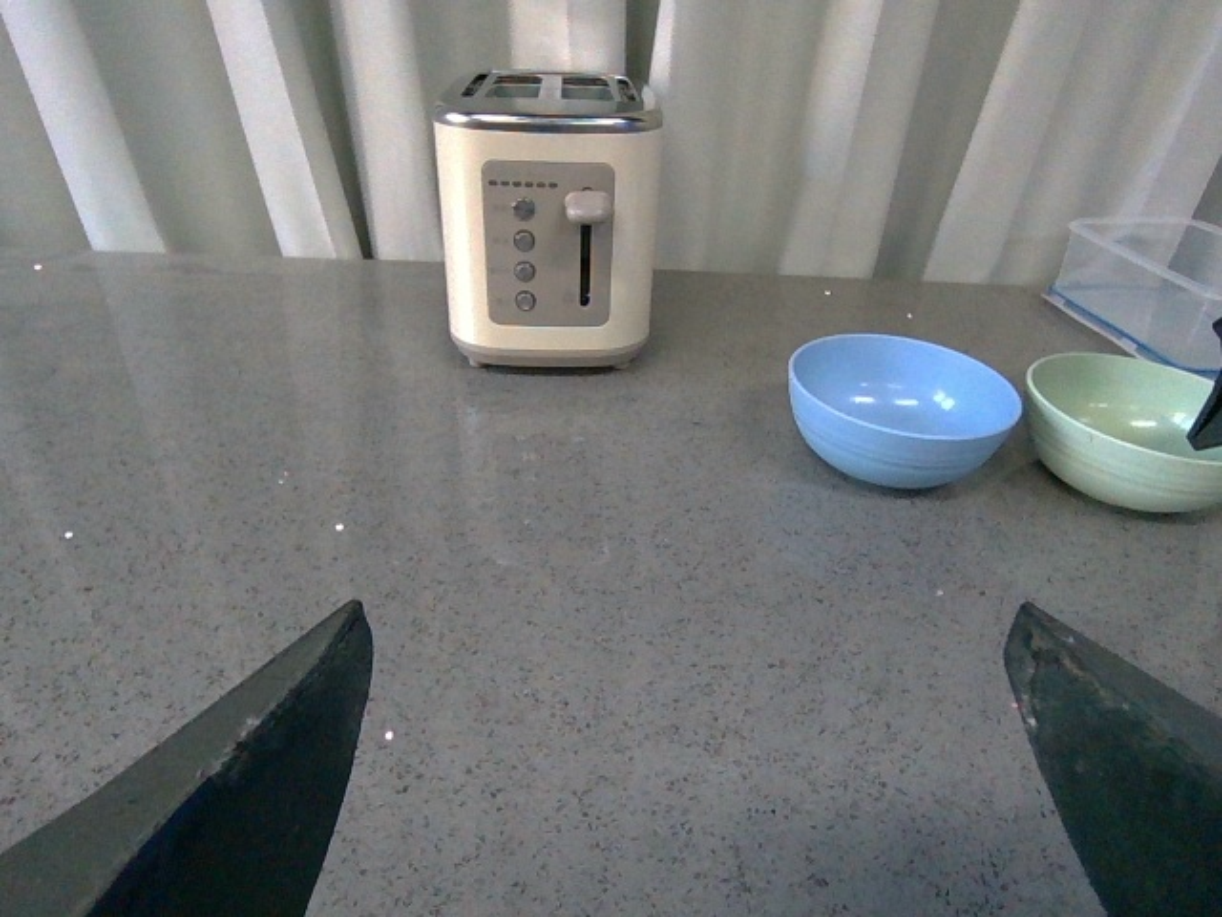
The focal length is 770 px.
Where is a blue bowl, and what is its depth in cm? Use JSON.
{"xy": [902, 411], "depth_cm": 50.8}
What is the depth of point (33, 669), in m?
0.323
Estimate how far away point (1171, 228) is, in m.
0.752
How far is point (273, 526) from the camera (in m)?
0.412
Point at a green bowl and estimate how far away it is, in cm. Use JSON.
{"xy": [1093, 434], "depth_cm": 42.0}
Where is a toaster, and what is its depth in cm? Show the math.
Position in the image: (548, 157)
Edges: (443, 218), (655, 218)
Size in pixels = 655 - 443 = 212 px
Real size ≈ 14.3 cm
Depth = focal length × real size / size in pixels = 770 × 14.3 / 212 = 51.9 cm
